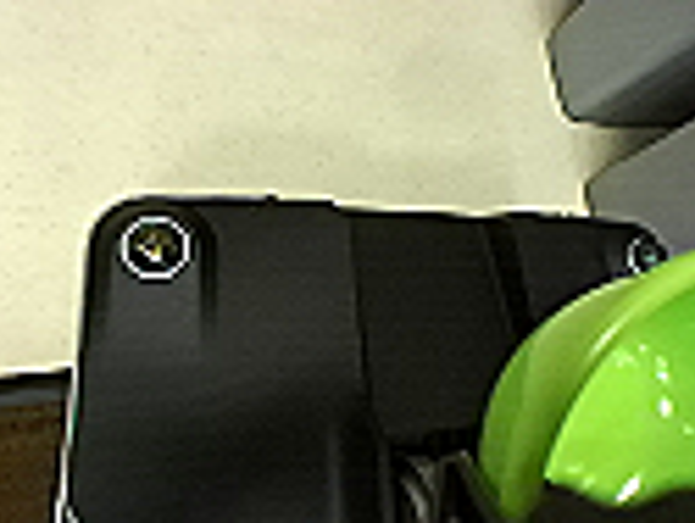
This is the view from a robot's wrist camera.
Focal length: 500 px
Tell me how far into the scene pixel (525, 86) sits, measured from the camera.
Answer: Somewhere near 98.7 cm.
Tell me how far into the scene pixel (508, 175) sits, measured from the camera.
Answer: Somewhere near 93.3 cm.
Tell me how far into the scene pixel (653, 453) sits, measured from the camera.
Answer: Somewhere near 14.8 cm.
